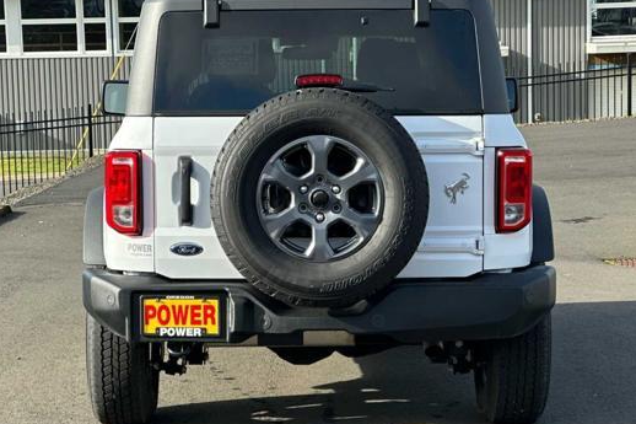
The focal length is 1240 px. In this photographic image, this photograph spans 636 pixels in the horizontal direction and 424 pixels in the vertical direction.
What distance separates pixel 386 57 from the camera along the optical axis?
5737 mm

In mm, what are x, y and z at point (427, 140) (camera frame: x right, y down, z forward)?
(484, -314, 5485)

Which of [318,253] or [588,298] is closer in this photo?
[318,253]

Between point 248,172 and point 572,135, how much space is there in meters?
17.4

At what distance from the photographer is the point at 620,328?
27.7ft

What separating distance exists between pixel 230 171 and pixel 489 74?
134 centimetres

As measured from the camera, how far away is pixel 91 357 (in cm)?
594

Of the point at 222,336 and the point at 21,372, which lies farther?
the point at 21,372

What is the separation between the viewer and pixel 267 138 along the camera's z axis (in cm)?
514

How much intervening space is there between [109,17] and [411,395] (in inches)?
825

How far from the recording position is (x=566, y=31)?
2618cm

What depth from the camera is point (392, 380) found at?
23.6ft

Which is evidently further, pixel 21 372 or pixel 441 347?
pixel 21 372

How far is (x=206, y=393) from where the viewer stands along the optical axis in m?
6.89

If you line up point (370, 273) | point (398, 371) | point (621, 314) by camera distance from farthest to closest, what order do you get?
point (621, 314)
point (398, 371)
point (370, 273)

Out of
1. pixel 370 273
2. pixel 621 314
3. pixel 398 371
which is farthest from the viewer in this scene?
pixel 621 314

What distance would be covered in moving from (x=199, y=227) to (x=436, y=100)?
121 centimetres

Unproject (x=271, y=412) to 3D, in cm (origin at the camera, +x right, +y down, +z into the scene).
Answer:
(-24, 104, 649)

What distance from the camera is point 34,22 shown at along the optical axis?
26.6 metres

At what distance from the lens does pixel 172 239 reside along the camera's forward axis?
5.53m

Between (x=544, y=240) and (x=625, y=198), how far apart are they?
965 cm

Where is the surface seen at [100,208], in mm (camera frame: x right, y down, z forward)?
(-1058, -18, 6035)

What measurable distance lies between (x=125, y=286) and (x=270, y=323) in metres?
0.67
